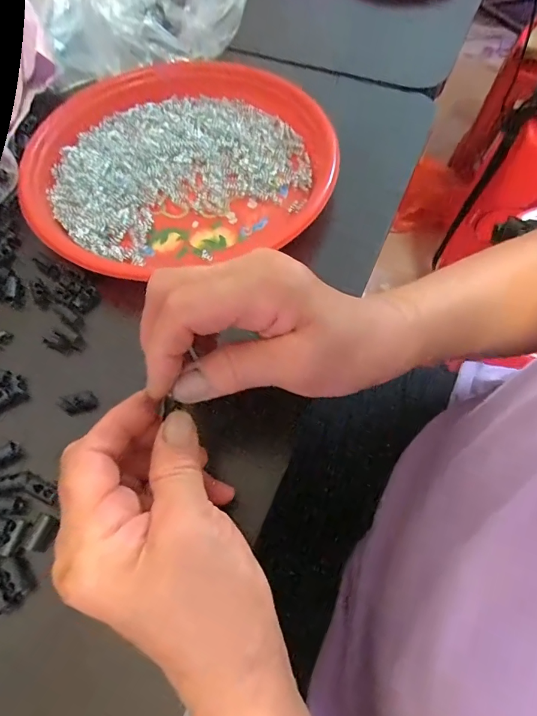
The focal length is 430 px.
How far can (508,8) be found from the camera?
1.583m

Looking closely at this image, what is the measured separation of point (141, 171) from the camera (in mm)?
347

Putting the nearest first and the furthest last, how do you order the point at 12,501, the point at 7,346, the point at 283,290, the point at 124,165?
the point at 283,290 < the point at 12,501 < the point at 7,346 < the point at 124,165

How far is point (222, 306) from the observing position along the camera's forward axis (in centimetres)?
18.1

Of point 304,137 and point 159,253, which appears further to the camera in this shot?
point 304,137

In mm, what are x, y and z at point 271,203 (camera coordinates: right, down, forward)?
(3, -121, 338)

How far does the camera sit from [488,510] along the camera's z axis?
206 millimetres

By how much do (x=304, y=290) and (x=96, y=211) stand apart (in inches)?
8.54

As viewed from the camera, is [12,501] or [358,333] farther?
[12,501]

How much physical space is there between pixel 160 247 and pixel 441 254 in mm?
966

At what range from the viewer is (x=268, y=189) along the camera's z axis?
0.343 metres

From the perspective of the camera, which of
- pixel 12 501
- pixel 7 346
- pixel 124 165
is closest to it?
pixel 12 501

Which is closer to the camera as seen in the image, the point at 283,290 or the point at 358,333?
the point at 283,290

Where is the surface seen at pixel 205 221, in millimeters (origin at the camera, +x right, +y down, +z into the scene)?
(-48, -104, 332)

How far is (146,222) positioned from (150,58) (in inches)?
7.75

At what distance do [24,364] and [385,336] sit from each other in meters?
0.229

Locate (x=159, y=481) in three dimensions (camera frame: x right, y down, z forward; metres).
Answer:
(-0.047, 0.053, 0.187)

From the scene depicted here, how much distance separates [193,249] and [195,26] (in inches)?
9.88

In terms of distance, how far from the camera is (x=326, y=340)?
0.190 metres

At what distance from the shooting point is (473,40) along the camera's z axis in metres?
1.790

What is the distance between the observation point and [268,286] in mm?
181

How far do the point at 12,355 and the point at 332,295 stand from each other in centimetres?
21.7

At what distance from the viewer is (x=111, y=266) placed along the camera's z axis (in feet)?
0.933
